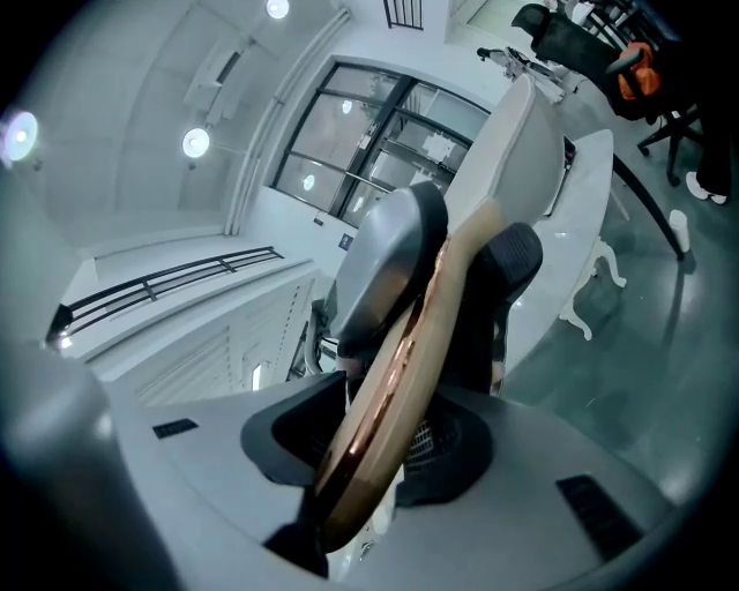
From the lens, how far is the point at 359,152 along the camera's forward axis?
2.647 meters

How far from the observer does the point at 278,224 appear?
3.189 m

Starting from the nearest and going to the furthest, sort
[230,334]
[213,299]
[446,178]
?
[213,299] < [230,334] < [446,178]

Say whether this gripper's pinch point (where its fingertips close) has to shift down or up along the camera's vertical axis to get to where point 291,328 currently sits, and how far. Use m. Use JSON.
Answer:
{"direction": "down", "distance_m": 0.816}

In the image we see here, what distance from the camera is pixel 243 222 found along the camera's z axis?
327.3 cm

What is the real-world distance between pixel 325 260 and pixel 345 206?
110.7 centimetres

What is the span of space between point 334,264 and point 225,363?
2467 mm

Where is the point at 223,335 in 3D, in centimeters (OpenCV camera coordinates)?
(-189.9, 56.2, 183.4)

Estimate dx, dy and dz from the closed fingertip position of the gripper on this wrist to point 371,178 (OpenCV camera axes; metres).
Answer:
(0.032, -2.104, 2.704)

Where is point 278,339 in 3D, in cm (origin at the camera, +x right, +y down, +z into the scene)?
(-211.9, 111.7, 371.3)

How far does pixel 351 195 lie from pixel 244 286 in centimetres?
239.2

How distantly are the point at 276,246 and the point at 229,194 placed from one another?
1.592 metres

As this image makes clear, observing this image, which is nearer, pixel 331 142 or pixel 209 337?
pixel 209 337

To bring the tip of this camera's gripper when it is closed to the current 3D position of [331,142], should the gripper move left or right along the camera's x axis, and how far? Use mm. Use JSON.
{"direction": "left", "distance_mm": 724}

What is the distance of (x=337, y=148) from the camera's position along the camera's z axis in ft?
8.980

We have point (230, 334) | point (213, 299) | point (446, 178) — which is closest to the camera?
point (213, 299)

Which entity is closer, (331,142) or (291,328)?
(331,142)

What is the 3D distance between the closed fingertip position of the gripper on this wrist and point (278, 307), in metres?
3.484

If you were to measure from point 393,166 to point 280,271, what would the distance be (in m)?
2.629

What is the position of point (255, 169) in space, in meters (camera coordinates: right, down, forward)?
(-2.266, -2.448, 2.664)

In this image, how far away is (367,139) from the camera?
2503 mm

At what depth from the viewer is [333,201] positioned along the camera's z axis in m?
3.063

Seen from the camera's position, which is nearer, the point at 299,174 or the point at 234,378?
the point at 234,378

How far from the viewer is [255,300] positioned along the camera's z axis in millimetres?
1880

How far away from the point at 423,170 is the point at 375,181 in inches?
33.77

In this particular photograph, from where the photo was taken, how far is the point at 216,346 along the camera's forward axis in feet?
5.862

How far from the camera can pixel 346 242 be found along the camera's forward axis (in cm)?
305.0
